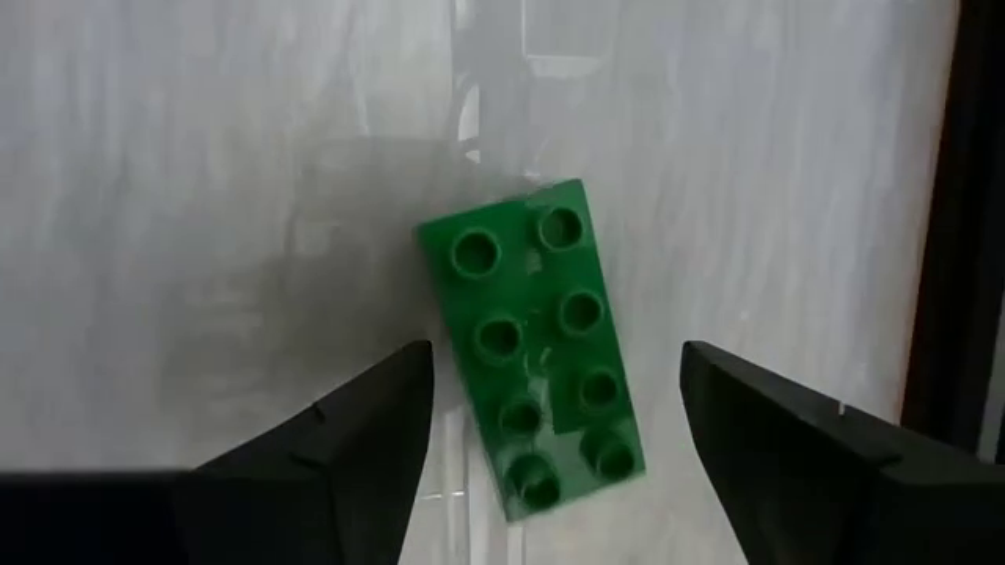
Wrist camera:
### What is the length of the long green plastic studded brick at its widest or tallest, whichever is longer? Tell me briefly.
About 6.2 cm, I think.

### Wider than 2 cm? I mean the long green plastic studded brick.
Yes

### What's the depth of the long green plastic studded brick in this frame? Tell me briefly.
Estimated at 9.9 cm.

